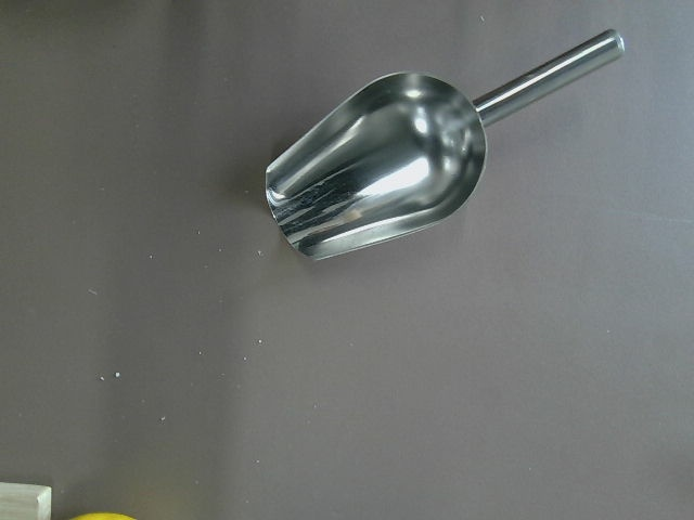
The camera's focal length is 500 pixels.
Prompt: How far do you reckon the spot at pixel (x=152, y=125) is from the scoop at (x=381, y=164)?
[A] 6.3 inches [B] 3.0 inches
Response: A

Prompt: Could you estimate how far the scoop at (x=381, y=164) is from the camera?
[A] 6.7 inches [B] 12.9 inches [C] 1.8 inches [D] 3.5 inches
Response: B

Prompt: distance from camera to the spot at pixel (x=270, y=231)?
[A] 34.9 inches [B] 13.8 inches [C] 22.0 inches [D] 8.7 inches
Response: B

